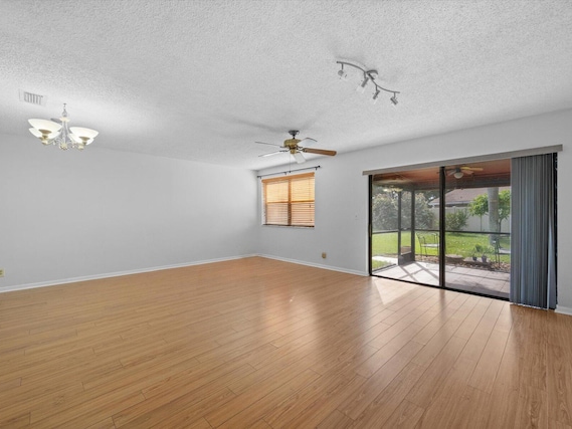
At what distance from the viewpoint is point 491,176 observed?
12.9 ft

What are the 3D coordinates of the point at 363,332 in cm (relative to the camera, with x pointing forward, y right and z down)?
(266, 79, 122)

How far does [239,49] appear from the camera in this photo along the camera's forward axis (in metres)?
1.96

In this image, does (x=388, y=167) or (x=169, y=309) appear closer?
(x=169, y=309)

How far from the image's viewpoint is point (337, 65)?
87.0 inches

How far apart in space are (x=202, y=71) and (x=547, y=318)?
4.58 metres

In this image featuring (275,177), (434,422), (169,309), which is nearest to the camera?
(434,422)

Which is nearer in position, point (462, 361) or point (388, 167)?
point (462, 361)

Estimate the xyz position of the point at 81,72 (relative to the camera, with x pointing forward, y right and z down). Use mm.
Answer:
(2183, -1837, -1271)

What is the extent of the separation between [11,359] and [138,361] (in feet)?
3.57

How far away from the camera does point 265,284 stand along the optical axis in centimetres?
440

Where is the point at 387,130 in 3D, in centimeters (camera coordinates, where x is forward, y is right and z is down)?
(396, 154, -129)

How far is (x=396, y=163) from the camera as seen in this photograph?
4.66m

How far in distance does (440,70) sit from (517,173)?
2249mm

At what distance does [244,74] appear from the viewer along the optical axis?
231 centimetres

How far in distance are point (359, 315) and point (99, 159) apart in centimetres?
525

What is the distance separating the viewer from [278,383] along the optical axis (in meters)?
1.84

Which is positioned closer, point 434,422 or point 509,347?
point 434,422

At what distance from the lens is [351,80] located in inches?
97.0

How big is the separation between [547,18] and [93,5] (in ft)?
9.53

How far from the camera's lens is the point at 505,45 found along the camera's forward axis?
79.2 inches

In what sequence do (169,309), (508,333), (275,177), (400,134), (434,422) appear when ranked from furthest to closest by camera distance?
(275,177) → (400,134) → (169,309) → (508,333) → (434,422)

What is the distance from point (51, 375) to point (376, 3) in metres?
3.45
